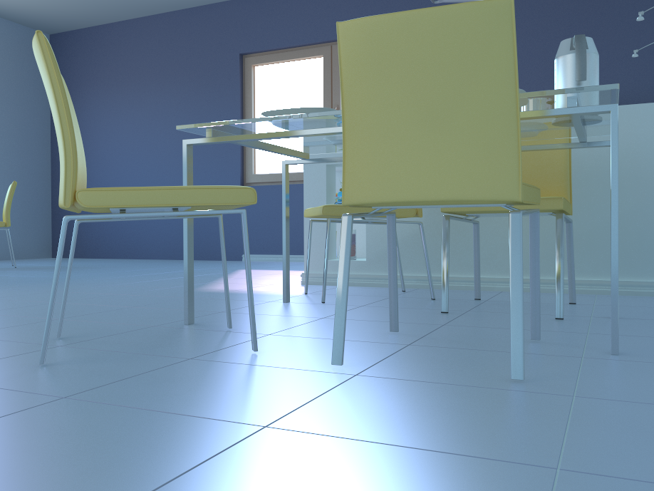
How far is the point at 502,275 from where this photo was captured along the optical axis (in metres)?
2.89

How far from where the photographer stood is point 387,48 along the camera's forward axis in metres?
1.23

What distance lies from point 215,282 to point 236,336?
1836mm

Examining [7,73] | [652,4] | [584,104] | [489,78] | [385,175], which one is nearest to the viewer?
[489,78]

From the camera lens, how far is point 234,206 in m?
1.49

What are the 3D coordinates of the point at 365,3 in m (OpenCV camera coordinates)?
(0.33, -2.10, 5.46)

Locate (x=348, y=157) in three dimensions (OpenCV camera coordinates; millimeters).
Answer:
(44, -183, 1320)

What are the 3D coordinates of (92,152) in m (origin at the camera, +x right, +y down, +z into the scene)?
(-2.53, -1.01, 6.75)

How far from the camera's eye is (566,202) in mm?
2020

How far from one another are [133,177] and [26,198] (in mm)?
1243

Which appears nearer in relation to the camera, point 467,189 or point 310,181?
point 467,189

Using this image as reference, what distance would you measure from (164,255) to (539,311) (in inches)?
209

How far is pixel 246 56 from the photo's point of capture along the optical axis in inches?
237

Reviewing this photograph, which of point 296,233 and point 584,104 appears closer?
point 584,104

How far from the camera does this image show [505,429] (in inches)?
35.0

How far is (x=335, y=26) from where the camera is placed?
5575 mm

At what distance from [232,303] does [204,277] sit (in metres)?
1.45

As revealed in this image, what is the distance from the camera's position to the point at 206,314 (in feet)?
6.95

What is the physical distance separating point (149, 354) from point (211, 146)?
193 inches

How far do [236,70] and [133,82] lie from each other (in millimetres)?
1252

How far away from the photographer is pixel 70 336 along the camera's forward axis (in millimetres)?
1688

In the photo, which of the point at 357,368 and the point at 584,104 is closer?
the point at 357,368

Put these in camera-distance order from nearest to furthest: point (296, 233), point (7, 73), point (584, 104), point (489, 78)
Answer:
1. point (489, 78)
2. point (584, 104)
3. point (296, 233)
4. point (7, 73)
